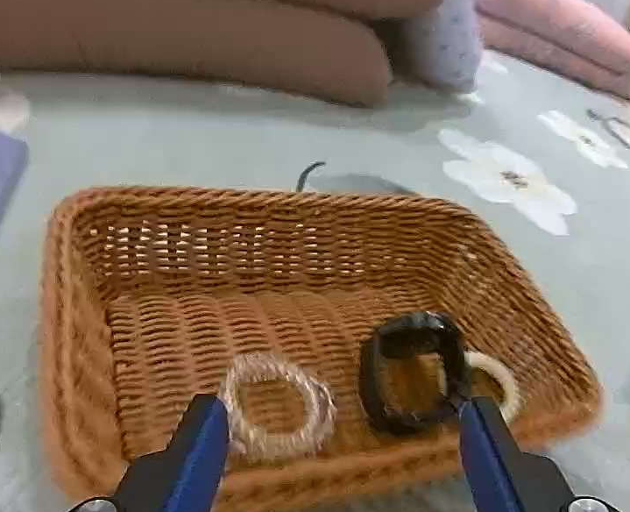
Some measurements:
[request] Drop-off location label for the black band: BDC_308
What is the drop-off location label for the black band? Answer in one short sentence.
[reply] The drop-off location label for the black band is BDC_308.
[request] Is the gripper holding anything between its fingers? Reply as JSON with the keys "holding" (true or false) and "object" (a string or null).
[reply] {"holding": false, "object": null}
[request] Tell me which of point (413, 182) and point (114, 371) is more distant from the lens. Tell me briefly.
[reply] The more distant is point (413, 182).
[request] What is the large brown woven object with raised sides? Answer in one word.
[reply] Basket
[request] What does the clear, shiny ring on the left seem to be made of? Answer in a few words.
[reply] Clear beads or plastic
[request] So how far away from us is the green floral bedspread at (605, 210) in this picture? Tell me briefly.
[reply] 0.674 m from the camera.
